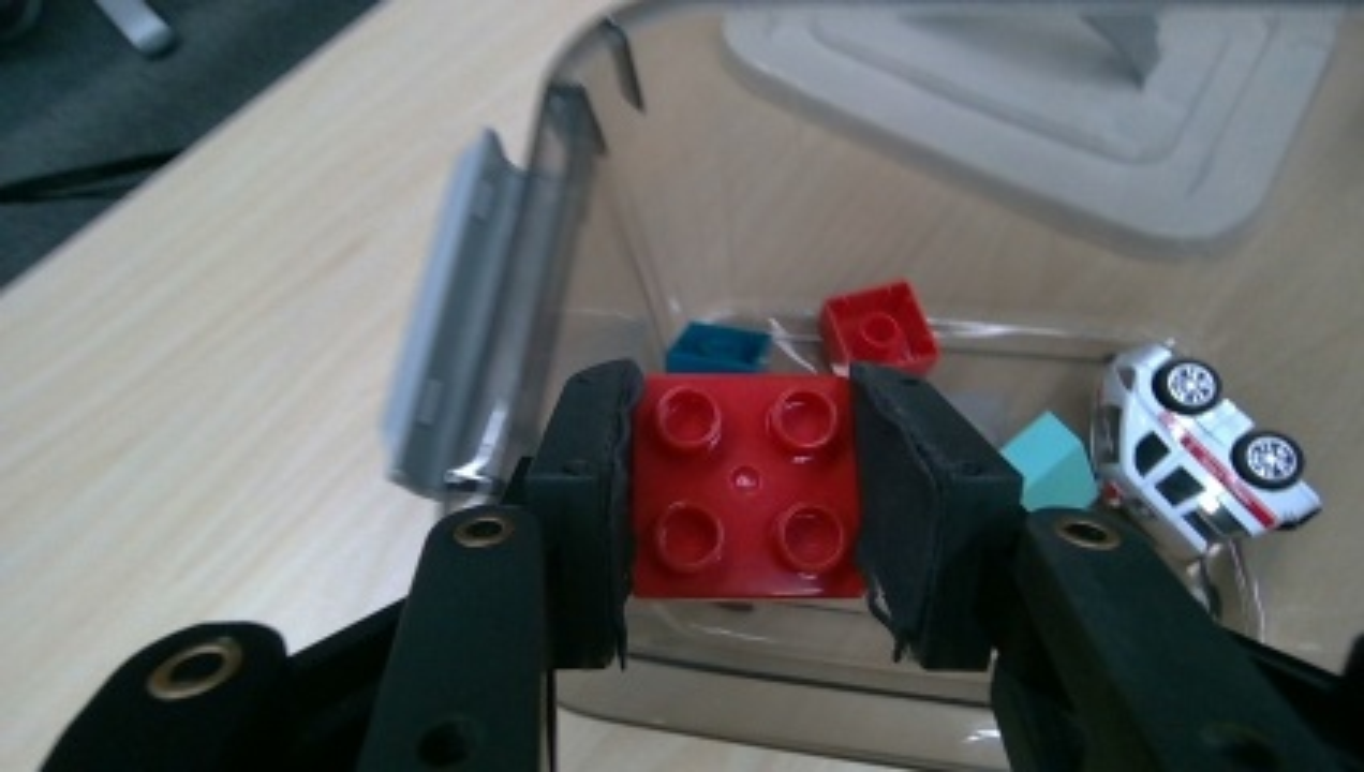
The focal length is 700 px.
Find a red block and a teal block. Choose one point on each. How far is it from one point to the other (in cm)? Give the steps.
Red block: pixel (744, 506), depth ≈ 10.3 cm
Teal block: pixel (1050, 458), depth ≈ 21.2 cm
Offset across the image ≈ 10.3 cm
Depth offset = 21.2 − 10.3 = 10.9 cm
Straight-line distance = √(offset across the image² + depth offset²) = √(10.3² + 10.9²) = 15.0 cm
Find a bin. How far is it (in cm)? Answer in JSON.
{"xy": [1076, 162], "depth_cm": 28.7}
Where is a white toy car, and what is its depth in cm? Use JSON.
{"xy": [1201, 474], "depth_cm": 20.2}
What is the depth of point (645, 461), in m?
0.106
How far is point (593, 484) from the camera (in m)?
0.078
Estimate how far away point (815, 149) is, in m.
0.310
